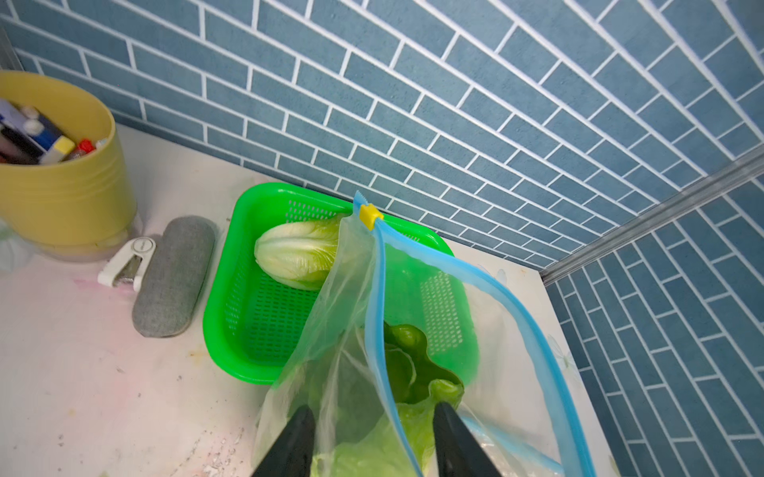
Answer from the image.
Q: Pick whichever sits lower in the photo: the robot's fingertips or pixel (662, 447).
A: pixel (662, 447)
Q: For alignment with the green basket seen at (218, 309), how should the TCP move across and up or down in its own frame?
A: left by 0.164m, down by 0.087m
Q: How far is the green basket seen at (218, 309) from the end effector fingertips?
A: about 0.250m
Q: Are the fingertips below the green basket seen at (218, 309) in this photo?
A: yes
